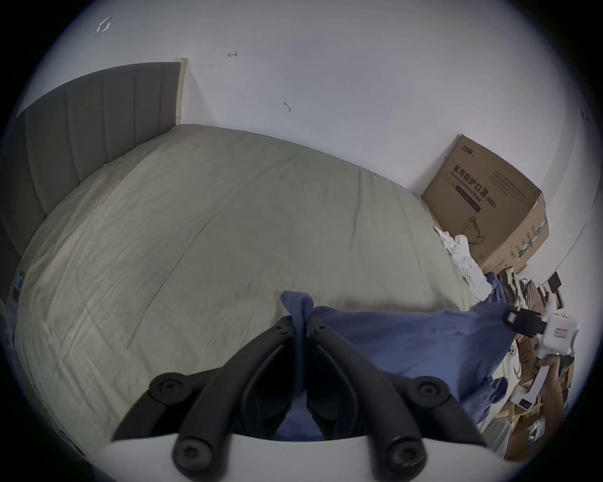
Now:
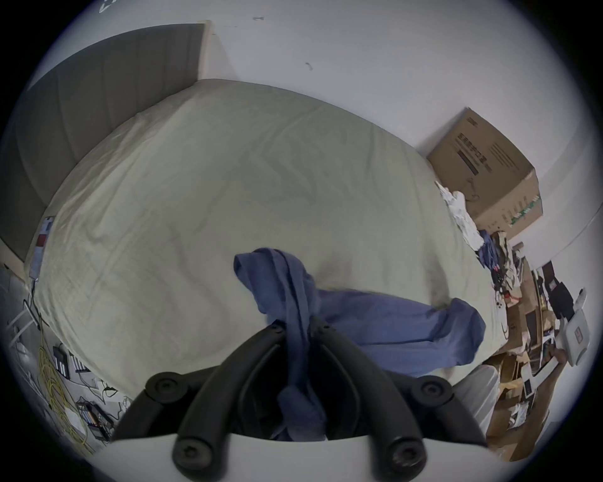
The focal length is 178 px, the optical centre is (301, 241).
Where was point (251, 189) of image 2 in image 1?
[187, 292]
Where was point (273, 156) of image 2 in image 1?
[225, 234]
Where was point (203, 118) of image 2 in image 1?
[158, 177]
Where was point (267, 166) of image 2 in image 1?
[214, 251]
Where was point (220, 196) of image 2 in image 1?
[150, 301]
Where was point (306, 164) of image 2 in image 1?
[269, 242]
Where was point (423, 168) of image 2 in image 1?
[419, 213]
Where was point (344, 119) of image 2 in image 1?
[328, 166]
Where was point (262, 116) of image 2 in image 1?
[226, 171]
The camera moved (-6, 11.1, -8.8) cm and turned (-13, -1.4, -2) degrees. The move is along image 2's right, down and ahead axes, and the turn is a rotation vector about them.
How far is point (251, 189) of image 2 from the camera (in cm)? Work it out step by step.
Match in image 1: (187, 292)
Lens distortion: too large to triangulate
Estimated depth ≈ 30.9 cm
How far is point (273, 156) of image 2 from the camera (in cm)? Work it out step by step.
Match in image 1: (225, 234)
Lens distortion: too large to triangulate
Estimated depth ≈ 37.3 cm
